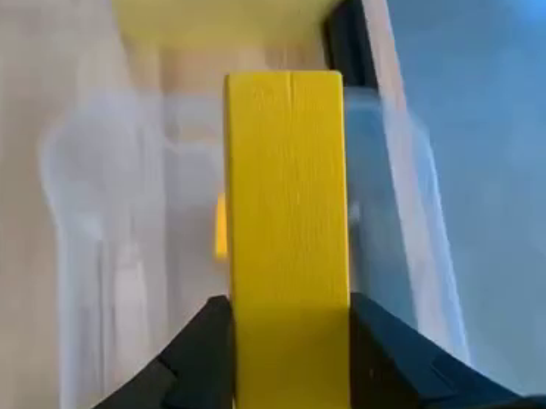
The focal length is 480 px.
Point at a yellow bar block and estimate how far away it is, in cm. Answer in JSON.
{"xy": [284, 221], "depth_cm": 9.6}
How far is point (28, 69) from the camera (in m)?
0.253
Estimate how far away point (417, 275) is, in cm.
23.2
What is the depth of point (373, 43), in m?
0.271
